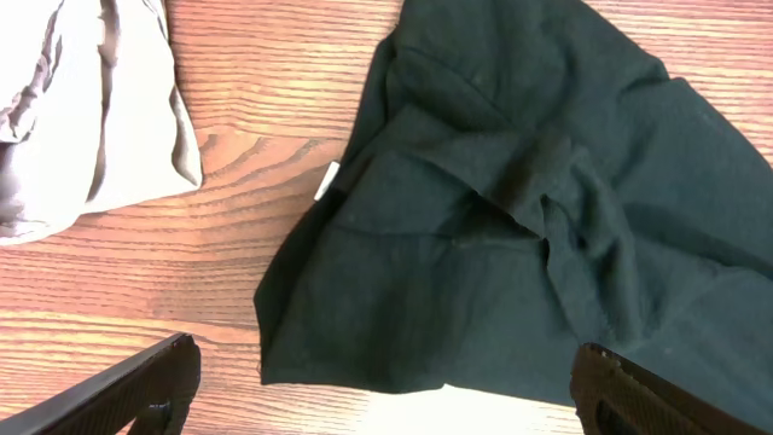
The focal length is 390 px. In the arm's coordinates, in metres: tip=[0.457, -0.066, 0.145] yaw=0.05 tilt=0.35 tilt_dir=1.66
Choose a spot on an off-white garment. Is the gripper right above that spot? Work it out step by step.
Off-white garment: pixel (100, 150)
Where the gripper would land: (389, 248)
Gap right in the image ≈ -0.160 m
Gap up in the image ≈ 0.057 m
Image right, in the arm's axes = (cos(yaw), sin(yaw)) = (cos(0.05), sin(0.05)) = (0.999, 0.050)
Image up, in the arm's axes = (-sin(yaw), cos(yaw)) = (-0.050, 0.999)
Move = gap right · image right + gap up · image up = -0.160 · (0.999, 0.050) + 0.057 · (-0.050, 0.999) = (-0.163, 0.049) m
Target = tip + move = (0.457, -0.066) + (-0.163, 0.049) = (0.294, -0.017) m
Length of the move = √((-0.163)² + 0.049²) = 0.170 m
Lined up (within 0.02 m)? 0.170 ≥ 0.02, so no
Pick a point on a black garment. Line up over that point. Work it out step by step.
Black garment: pixel (540, 219)
Where the gripper would land: (389, 248)
Gap right in the image ≈ 0.086 m
Gap up in the image ≈ 0.021 m
Image right, in the arm's axes = (cos(yaw), sin(yaw)) = (cos(0.05), sin(0.05)) = (0.999, 0.050)
Image up, in the arm's axes = (-sin(yaw), cos(yaw)) = (-0.050, 0.999)
Move = gap right · image right + gap up · image up = 0.086 · (0.999, 0.050) + 0.021 · (-0.050, 0.999) = (0.085, 0.025) m
Target = tip + move = (0.457, -0.066) + (0.085, 0.025) = (0.542, -0.041) m
Length of the move = √(0.085² + 0.025²) = 0.089 m
Lined up before the move (within 0.02 m)? 0.089 ≥ 0.02, so no
